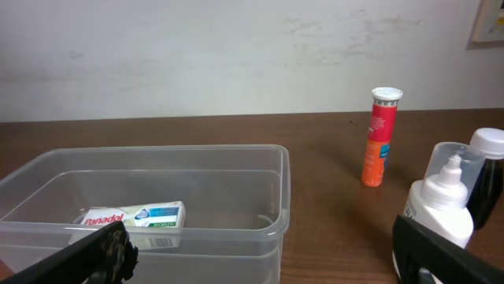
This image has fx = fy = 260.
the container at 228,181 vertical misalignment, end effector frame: 0.107 m down
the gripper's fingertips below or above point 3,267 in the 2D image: above
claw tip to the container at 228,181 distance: 0.227 m
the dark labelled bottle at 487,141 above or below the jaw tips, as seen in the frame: above
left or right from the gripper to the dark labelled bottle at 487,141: right
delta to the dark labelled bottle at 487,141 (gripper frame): 0.228 m to the right; 0.031 m down; 0.153 m forward
